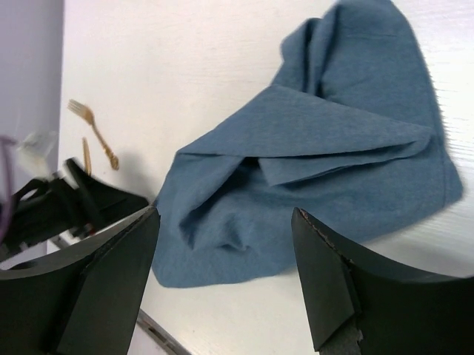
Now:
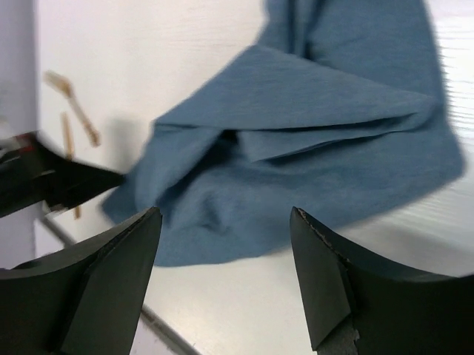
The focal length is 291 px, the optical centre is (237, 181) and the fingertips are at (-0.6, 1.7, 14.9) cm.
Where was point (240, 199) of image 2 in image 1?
[260, 220]
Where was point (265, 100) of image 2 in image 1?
[283, 132]
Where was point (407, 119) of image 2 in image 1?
[409, 147]
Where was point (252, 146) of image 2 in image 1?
[271, 172]
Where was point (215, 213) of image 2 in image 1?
[237, 233]
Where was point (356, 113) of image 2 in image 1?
[363, 142]
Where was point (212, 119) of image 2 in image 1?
[234, 148]
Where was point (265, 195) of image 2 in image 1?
[283, 217]
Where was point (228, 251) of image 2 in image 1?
[245, 271]
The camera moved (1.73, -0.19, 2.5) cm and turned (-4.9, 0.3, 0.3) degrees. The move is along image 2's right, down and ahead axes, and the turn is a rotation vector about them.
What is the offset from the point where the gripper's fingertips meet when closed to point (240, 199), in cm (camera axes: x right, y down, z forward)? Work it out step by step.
In image 1: (260, 220)
Lens distortion: small
With the camera's turn undone = (260, 220) rotated by (4.9, -0.3, -0.3) degrees = (258, 195)
Shift in x = 258 − 240 = 18 px
Pixels from centre = 258 − 237 = 21 px
Depth = (focal length × move right − pixels from centre × move ahead) / shift = (291 × 1.73 − 21 × 2.5) / 18 = (503.43 − 52.5) / 18 = 450.93 / 18 = 25.1 cm
Right of the camera = (x − centre x) × depth / focal length = (240 − 237) × 25.1 / 291 = 0.3 cm
Down from the camera = (y − centre y) × depth / focal length = (199 − 181) × 25.1 / 291 = 1.6 cm
Offset = (right, down, depth) − fingertips = (0.3, 1.6, 25.1) − (-0.6, 1.7, 14.9) = (0.9, -0.1, 10.2) cm
Would closing now pinch that exact spot? no
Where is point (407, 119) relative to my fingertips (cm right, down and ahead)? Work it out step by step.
In image 1: (409, 147)
Lens distortion: small
With the camera's turn undone = (409, 147) rotated by (4.9, -0.3, -0.3) degrees = (409, 121)
Shift in x = 409 − 407 = 2 px, too small to triangulate
Depth ≈ 19.6 cm
Right of the camera ≈ 11.6 cm
Down from the camera ≈ -4.3 cm
Offset = (right, down, depth) − fingertips = (11.6, -4.3, 19.6) − (-0.6, 1.7, 14.9) = (12.2, -6.0, 4.7) cm
Would closing now pinch that exact spot? no
